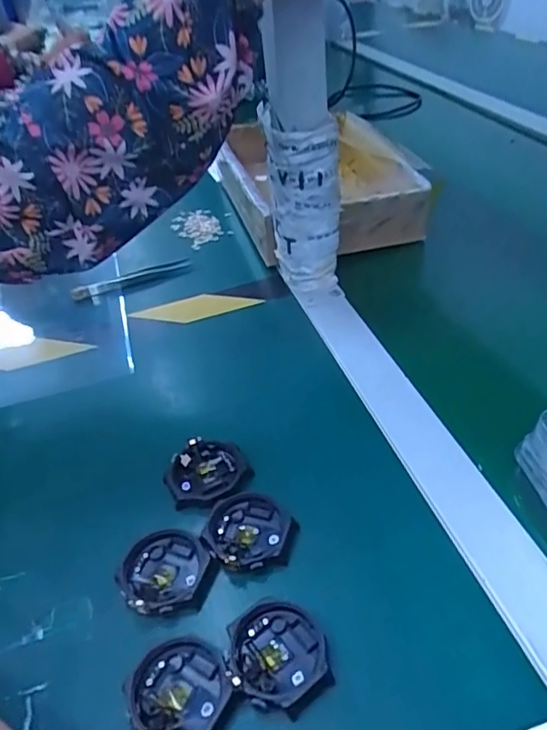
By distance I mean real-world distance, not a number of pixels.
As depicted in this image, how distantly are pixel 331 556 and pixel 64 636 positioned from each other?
13.66 inches

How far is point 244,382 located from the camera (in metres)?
0.58

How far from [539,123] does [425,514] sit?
0.57 meters

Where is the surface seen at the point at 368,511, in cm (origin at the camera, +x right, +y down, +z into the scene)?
(10.3, 15.8, 60.6)

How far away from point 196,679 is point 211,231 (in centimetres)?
49.9

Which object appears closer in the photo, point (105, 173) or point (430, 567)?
point (105, 173)

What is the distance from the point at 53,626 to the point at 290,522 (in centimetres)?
14.5

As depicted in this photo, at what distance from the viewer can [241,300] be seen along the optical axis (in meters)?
0.54

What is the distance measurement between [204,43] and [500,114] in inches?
25.94

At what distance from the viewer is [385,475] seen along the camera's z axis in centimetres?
61.0

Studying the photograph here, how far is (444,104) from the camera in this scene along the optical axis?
0.91m

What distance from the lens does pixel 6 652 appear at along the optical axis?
0.30 meters

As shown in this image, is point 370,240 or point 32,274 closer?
point 32,274

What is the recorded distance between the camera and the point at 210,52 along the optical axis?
0.33 metres

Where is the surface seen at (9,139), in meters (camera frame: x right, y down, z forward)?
(-0.157, -0.134, 0.334)

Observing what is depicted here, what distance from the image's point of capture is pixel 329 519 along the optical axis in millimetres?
606

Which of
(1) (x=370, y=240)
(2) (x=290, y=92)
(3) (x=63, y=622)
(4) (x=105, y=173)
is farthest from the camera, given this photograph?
(1) (x=370, y=240)

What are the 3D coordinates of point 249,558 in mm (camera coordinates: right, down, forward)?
(-14, 112, 325)

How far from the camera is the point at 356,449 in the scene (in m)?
0.61

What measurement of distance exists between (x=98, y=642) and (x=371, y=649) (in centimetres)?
36.3

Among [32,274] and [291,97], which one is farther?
[291,97]

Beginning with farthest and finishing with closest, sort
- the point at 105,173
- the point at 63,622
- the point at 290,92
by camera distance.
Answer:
the point at 290,92 → the point at 105,173 → the point at 63,622

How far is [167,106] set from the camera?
1.119 feet
